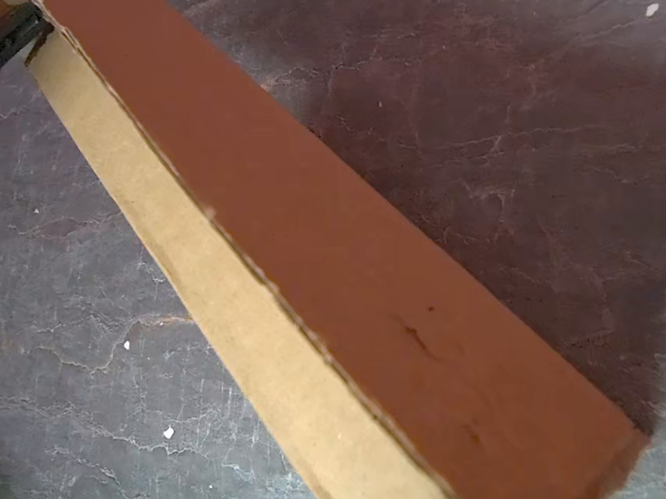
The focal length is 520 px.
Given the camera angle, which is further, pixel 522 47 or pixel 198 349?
pixel 198 349

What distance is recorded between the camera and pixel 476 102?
12.09 inches

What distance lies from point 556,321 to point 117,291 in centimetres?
35.2

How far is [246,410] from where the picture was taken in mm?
365

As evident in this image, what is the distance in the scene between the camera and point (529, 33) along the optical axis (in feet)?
0.966

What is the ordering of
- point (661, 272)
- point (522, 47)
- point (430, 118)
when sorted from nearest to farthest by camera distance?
1. point (661, 272)
2. point (522, 47)
3. point (430, 118)

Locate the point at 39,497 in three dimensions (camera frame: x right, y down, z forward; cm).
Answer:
(-22.1, 18.2, 46.9)

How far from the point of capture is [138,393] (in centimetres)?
42.8

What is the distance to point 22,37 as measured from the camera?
25.4 cm

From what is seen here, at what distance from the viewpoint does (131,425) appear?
42.6 cm

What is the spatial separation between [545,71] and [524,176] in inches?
2.36

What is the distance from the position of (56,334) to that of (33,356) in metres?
0.033

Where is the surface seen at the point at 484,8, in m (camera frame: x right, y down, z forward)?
(0.096, -0.142, 0.316)

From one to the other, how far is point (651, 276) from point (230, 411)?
0.276 meters

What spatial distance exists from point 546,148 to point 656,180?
6.1 cm

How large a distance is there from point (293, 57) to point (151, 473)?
29.7cm

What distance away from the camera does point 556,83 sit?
27.9 centimetres

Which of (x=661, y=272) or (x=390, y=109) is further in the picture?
(x=390, y=109)

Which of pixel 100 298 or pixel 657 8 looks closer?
pixel 657 8

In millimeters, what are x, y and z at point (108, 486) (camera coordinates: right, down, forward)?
(-156, 161, 426)

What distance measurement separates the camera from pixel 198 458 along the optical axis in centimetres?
38.1

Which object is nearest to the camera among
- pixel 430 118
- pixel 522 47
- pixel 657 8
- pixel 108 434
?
pixel 657 8

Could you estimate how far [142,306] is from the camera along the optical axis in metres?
0.446
